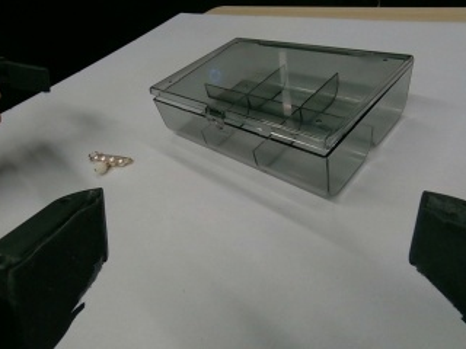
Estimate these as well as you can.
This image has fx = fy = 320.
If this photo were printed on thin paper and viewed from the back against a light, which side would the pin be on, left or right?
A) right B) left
A

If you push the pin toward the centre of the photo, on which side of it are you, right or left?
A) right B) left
B

